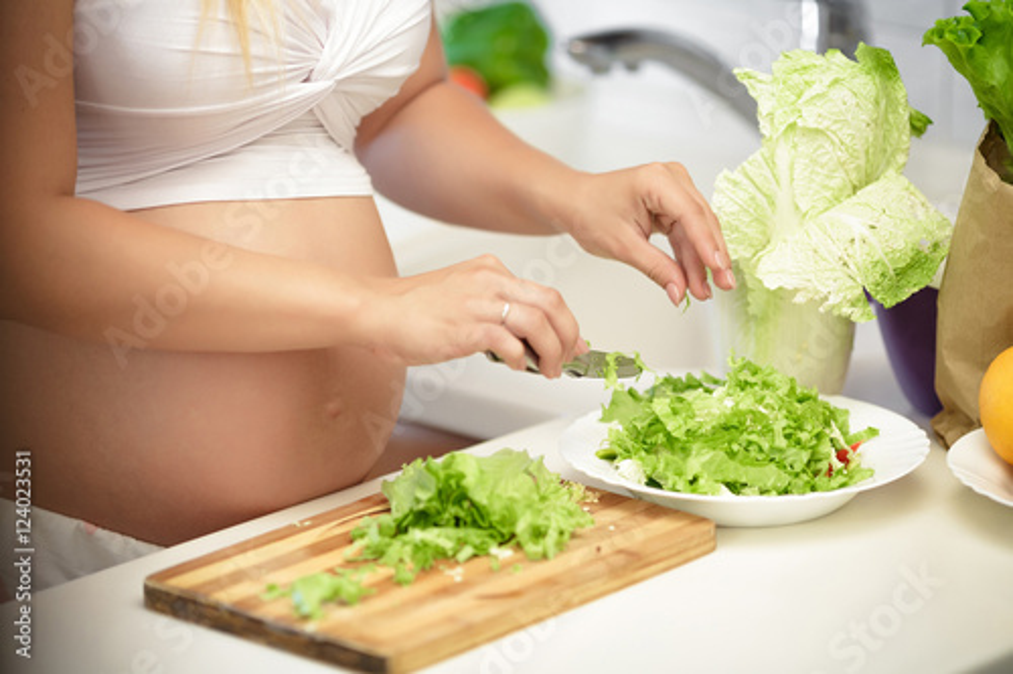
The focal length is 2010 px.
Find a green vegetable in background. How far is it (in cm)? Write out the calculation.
Location: (831, 189)
Edges: (831, 51), (831, 312)
Apparent size = 312 - 51 = 261 px
True size ≈ 19.5 cm
Distance from the camera = focal length * true size / apparent size = 2010 * 19.5 / 261 = 150.2 cm
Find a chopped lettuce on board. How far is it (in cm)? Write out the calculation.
Location: (452, 523)
Edges: (262, 596), (574, 482)
Apparent size = sqrt((574 - 262)^2 + (596 - 482)^2) = 332 px
True size ≈ 21.5 cm
Distance from the camera = focal length * true size / apparent size = 2010 * 21.5 / 332 = 130.2 cm
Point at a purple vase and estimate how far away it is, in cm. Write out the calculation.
Location: (912, 347)
Edges: (906, 300), (922, 413)
Apparent size = sqrt((922 - 906)^2 + (413 - 300)^2) = 114 px
True size ≈ 9.1 cm
Distance from the camera = focal length * true size / apparent size = 2010 * 9.1 / 114 = 160.4 cm
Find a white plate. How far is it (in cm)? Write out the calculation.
Location: (762, 511)
Edges: (568, 462), (924, 458)
Apparent size = sqrt((924 - 568)^2 + (462 - 458)^2) = 356 px
True size ≈ 25.1 cm
Distance from the camera = focal length * true size / apparent size = 2010 * 25.1 / 356 = 141.7 cm
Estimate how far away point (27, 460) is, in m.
1.45
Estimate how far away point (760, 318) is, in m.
1.55
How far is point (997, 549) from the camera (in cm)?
134.2
